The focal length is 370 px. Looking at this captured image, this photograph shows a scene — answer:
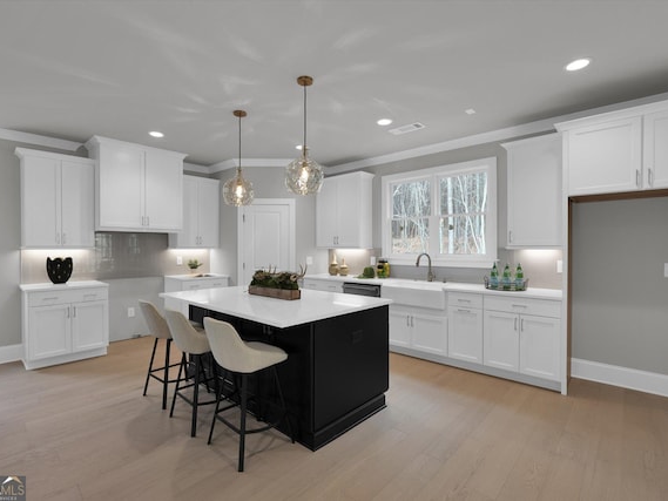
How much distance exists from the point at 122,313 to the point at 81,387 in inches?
74.1

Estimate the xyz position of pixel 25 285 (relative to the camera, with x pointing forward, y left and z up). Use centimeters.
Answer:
(429, 369, -42)

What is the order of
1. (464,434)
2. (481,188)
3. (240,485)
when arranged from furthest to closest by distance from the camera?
(481,188)
(464,434)
(240,485)

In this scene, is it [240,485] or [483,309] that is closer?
[240,485]

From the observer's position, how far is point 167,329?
3059 millimetres

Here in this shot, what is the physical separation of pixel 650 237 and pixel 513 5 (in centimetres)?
263

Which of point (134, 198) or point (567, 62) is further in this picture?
point (134, 198)

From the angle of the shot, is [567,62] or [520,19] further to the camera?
[567,62]

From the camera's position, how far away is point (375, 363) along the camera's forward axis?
303cm

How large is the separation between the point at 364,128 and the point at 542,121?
1899 mm

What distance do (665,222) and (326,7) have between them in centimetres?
345

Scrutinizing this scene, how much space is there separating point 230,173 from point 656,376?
5730 mm

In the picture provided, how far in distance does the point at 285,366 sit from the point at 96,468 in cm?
131

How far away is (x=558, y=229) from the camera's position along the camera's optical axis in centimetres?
365

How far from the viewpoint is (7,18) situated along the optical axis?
214 cm

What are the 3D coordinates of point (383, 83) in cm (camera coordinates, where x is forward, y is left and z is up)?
(307, -41, 139)

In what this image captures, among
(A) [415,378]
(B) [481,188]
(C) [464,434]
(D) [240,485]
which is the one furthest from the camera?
(B) [481,188]

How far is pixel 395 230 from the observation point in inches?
212

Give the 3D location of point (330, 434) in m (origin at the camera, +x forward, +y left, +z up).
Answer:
(2.62, 0.03, -1.32)

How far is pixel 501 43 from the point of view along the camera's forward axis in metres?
2.50

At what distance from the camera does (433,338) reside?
425 centimetres

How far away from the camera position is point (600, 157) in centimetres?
323

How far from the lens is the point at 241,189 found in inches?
138
